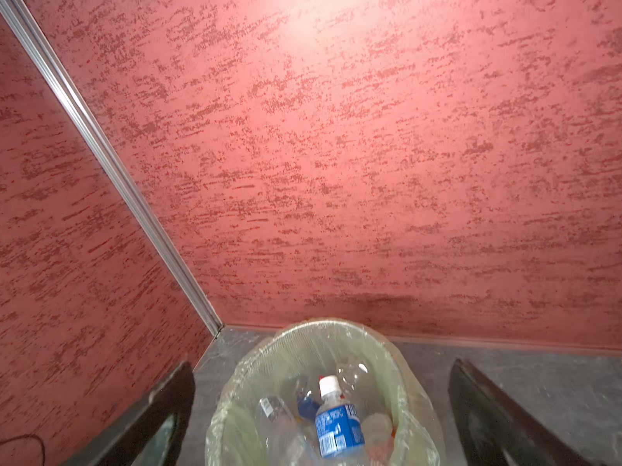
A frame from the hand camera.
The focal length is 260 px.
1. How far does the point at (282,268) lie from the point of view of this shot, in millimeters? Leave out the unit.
724
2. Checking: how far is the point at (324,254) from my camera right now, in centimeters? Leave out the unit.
64.9
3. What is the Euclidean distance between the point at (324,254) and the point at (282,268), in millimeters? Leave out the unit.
140
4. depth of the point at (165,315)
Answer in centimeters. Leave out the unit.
82.2
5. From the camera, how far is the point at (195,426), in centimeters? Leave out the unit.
69.0
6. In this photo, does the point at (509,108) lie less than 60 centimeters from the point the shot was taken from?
yes
